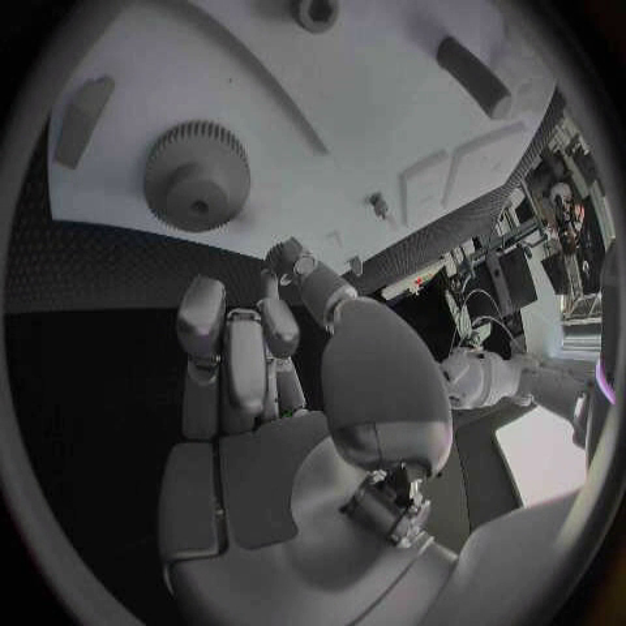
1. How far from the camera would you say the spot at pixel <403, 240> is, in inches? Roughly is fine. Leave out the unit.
12
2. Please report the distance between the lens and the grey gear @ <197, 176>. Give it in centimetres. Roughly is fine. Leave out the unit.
6
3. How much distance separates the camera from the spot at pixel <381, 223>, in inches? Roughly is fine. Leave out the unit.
8
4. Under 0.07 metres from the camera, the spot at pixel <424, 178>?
No
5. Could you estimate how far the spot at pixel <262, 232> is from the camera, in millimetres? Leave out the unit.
153
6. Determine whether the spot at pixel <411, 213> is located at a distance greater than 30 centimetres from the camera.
No
